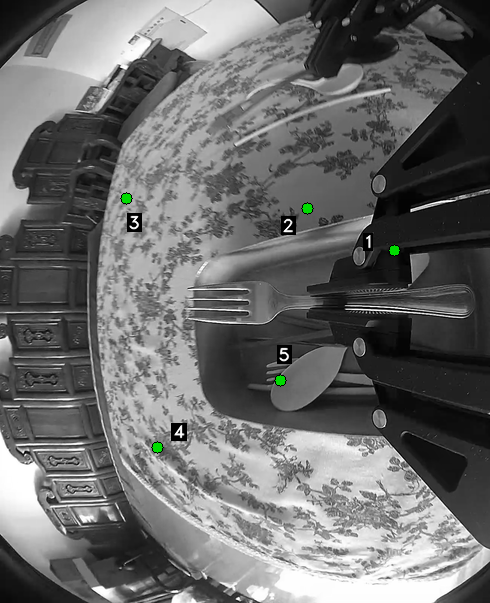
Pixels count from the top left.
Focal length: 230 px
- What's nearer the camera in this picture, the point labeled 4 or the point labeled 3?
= point labeled 4
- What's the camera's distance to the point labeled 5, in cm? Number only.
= 17
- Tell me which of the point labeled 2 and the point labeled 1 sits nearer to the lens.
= point labeled 1
